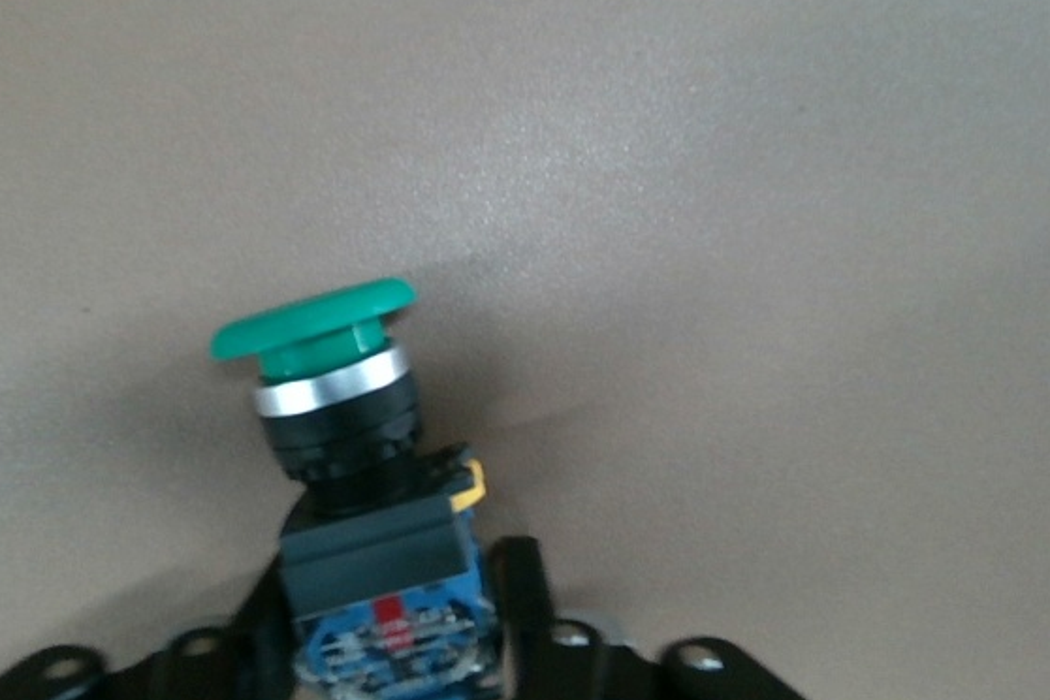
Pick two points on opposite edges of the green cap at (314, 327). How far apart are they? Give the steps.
Physical size ≈ 1.3 cm
Endpoints: (306, 300), (327, 371)
Apparent size = sqrt((327 - 306)^2 + (371 - 300)^2) = 74 px
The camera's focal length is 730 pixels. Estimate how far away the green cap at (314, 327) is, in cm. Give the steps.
Distance from the camera = focal length * physical size / apparent size = 730 * 1.3 / 74 = 12.8 cm
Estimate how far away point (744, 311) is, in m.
0.151
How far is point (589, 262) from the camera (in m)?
0.150
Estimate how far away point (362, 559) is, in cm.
12.0
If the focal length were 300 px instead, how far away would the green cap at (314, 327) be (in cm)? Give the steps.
Distance from the camera = focal length * physical size / apparent size = 300 * 1.3 / 74 = 5.3 cm
